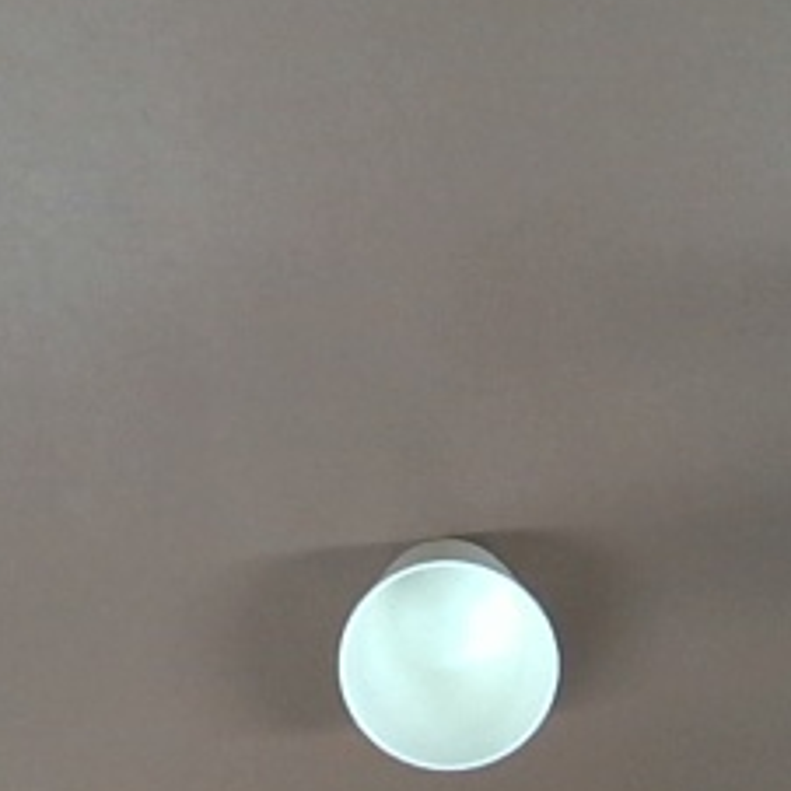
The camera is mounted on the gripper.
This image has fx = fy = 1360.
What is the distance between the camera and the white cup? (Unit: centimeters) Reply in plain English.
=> Close to 50.4 centimeters.
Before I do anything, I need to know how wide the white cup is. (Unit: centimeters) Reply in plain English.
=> Around 7.6 centimeters across.
